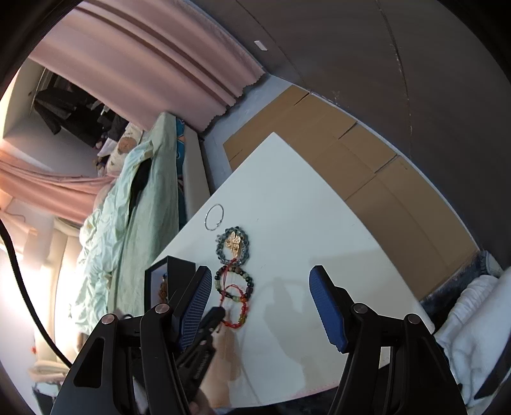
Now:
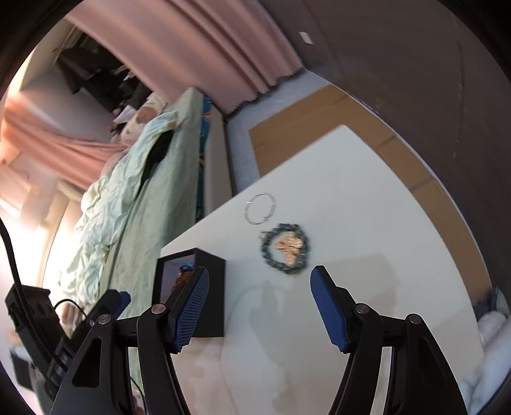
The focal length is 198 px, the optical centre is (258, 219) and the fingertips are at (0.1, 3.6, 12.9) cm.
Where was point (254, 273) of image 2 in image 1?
[214, 269]
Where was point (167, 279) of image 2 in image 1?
[154, 286]
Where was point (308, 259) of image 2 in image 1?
[248, 251]
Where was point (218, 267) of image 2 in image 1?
[191, 269]
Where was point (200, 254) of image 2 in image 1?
[171, 260]
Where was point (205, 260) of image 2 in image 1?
[176, 265]
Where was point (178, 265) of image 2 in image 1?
[161, 273]
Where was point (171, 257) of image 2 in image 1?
[153, 267]
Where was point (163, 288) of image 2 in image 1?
[152, 295]
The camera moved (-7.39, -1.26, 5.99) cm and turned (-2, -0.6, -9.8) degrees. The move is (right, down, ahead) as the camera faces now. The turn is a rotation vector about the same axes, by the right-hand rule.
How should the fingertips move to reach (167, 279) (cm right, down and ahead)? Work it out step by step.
In image 1: (154, 286)
Lens distortion: too large to triangulate
Depth ≈ 28.8 cm
Right of the camera ≈ -14.8 cm
Down from the camera ≈ 9.7 cm
Offset = (right, down, depth) − fingertips = (-14.8, 9.7, 28.8) − (0.1, 3.6, 12.9) = (-14.9, 6.1, 15.9) cm
Is that point where the fingertips would close? no
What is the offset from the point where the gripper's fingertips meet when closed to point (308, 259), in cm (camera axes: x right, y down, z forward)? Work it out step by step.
In image 1: (248, 251)
Lens distortion: small
Corrected for the turn = (248, 251) rotated by (2, 0.6, 9.8) degrees = (245, 242)
Parallax in x = 245 − 308 = -63 px
Pixels from centre = 245 − 258 = -13 px
Depth = (focal length × move right − pixels from centre × move ahead) ÷ parallax = (198 × (-7.39) − (-13) × 5.99) ÷ (-63) = (-1463.22 − (-77.87)) ÷ (-63) = -1385.35 ÷ (-63) = 22.0 cm
Right of the camera ≈ 5.7 cm
Down from the camera ≈ 4.6 cm
Offset = (right, down, depth) − fingertips = (5.7, 4.6, 22.0) − (0.1, 3.6, 12.9) = (5.6, 1.0, 9.1) cm
Is that point where the fingertips would close? no
